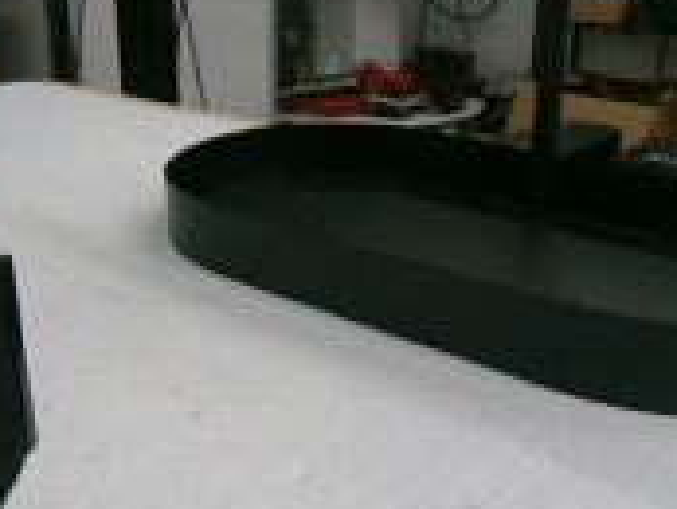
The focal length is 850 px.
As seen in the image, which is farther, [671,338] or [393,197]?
[393,197]

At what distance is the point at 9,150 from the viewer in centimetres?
52.8

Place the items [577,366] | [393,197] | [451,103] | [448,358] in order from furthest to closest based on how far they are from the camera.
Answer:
[451,103]
[393,197]
[448,358]
[577,366]

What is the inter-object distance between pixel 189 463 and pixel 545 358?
112 mm

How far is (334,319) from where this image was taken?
0.309 m

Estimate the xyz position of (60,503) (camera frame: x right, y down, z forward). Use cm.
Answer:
(-6.9, 6.2, 21.2)

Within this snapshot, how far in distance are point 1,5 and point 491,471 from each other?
2519 mm

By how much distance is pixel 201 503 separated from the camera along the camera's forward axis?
212mm

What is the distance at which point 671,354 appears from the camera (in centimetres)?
24.4

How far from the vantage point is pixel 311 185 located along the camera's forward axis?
1.501 ft

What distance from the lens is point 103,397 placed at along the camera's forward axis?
258mm

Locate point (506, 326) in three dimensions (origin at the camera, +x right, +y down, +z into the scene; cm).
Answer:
(5.3, 2.3, 26.7)

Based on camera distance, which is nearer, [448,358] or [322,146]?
[448,358]

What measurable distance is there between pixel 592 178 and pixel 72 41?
4.280ft

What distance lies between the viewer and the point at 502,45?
366.7cm

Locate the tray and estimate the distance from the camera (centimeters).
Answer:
(530,256), 36.7 centimeters

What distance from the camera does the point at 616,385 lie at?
0.834 feet

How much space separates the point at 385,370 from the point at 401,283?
1.23 inches
